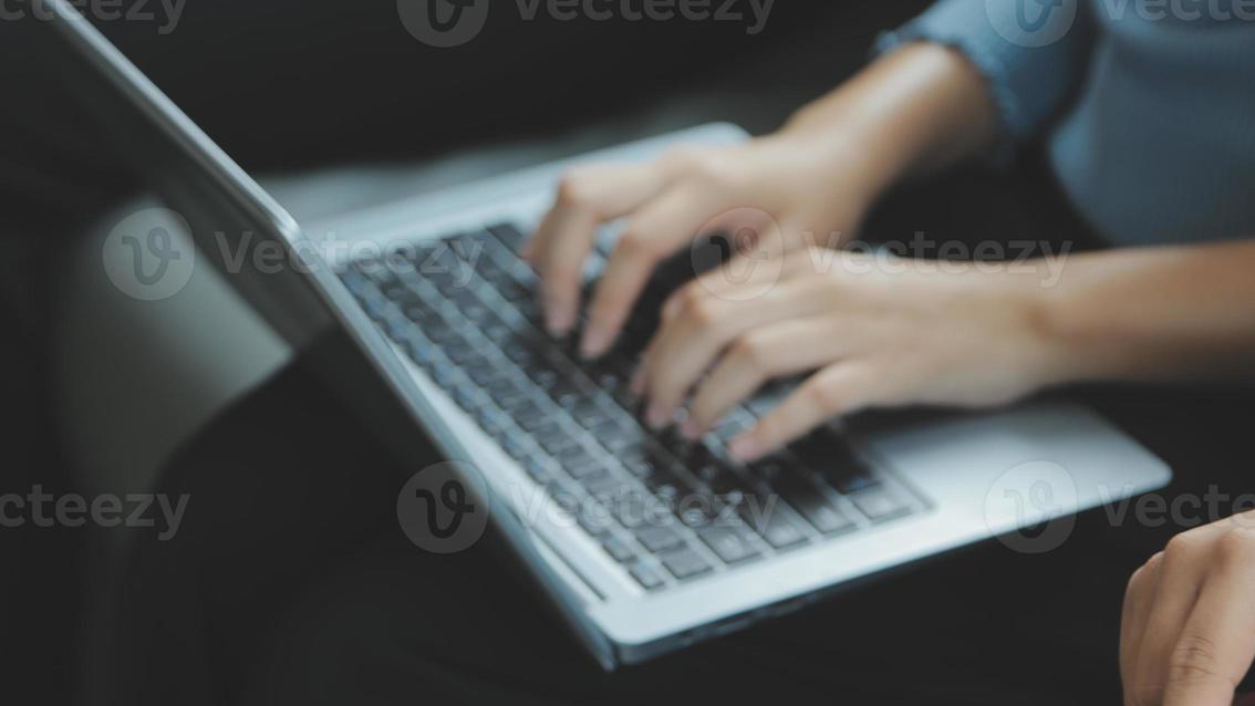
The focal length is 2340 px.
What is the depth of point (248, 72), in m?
1.035
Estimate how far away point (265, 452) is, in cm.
84.2
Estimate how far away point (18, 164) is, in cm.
106.6
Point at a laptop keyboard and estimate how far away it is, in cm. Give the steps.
Pixel: (604, 423)
Edges: (350, 267), (843, 536)
Apparent span = √((843 − 350)² + (536 − 267)²) = 562 px
Actual span ≈ 19.2 cm
Depth = focal length × actual span ÷ apparent span = 2340 × 19.2 ÷ 562 = 79.9 cm
